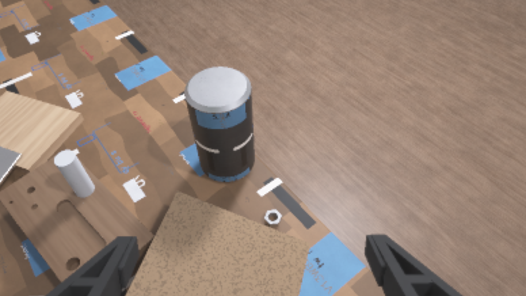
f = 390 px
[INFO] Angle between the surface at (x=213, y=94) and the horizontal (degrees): 0 deg
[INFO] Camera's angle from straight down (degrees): 39 deg
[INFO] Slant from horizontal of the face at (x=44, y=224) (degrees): 0 deg
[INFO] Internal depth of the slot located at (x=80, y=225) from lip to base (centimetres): 0.5 centimetres
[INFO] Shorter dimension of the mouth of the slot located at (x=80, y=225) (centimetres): 1.5 centimetres
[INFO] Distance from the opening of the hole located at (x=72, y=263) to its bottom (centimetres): 1.1 centimetres
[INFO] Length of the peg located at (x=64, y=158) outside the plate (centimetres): 5.5 centimetres
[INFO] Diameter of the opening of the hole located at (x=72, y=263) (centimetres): 1.3 centimetres
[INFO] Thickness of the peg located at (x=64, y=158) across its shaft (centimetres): 2.0 centimetres
